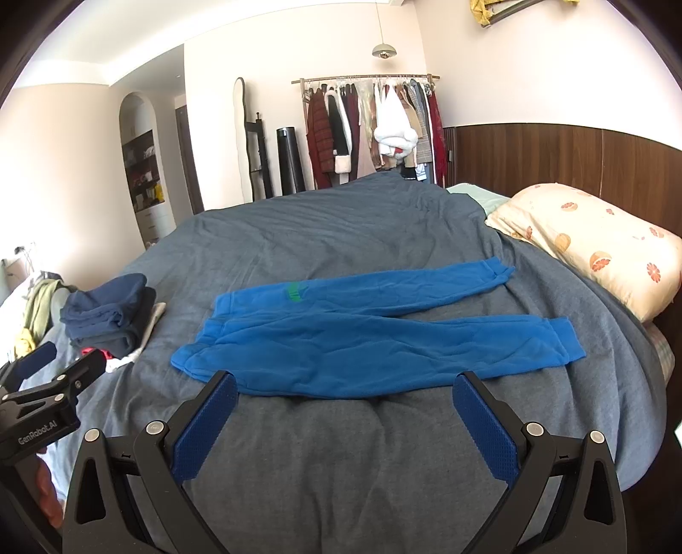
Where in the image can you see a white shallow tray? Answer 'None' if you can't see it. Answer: None
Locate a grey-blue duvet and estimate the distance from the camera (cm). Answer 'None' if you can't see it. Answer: (341, 222), 99.6 centimetres
